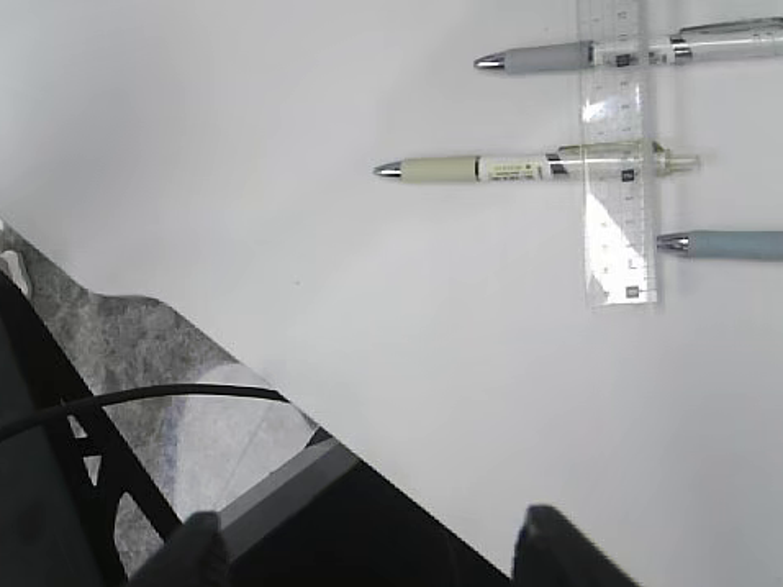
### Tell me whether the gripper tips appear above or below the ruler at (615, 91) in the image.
below

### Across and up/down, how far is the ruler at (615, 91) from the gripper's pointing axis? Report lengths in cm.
right 11.6 cm, then up 3.5 cm

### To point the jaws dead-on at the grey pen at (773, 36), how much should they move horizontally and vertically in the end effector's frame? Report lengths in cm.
right 17.2 cm, then up 5.7 cm

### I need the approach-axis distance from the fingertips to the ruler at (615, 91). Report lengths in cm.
27.1 cm

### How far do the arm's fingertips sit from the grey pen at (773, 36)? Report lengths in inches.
12.2 in

